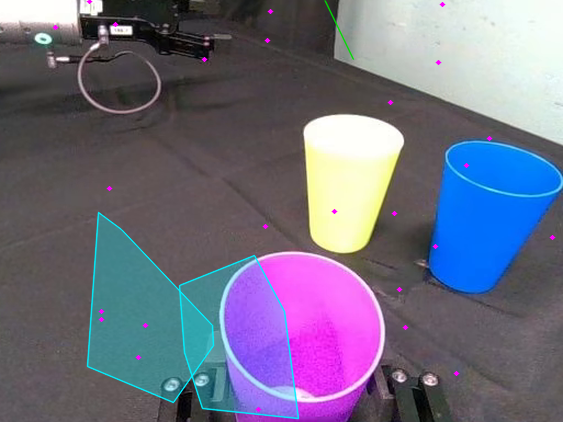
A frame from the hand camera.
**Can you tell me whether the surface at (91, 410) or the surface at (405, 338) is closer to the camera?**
The surface at (91, 410)

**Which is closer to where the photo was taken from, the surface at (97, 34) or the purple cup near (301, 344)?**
The purple cup near (301, 344)

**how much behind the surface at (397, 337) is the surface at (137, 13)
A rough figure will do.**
0.18 m

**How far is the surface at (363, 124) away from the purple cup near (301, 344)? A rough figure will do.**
0.17 m

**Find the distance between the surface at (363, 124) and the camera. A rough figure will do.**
0.31 m

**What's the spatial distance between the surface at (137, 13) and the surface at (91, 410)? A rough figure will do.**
0.38 m

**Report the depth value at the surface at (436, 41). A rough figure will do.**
0.85 m

